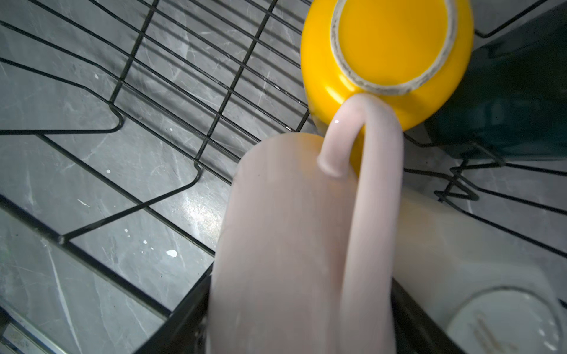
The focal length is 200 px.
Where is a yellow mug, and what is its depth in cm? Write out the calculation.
Location: (387, 48)
Edges: (301, 66), (466, 66)
Size in pixels = 466 − 301 = 165 px
True size ≈ 7.2 cm
Depth = focal length × true size ÷ size in pixels = 200 × 7.2 ÷ 165 = 8.7 cm
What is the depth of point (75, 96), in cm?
23.4
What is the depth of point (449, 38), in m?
0.08
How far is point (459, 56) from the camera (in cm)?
8.4
